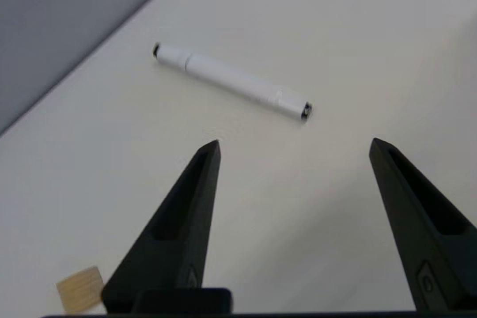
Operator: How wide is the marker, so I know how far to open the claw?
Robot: Approx. 21 millimetres.
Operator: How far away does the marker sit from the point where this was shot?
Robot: Approx. 265 millimetres.
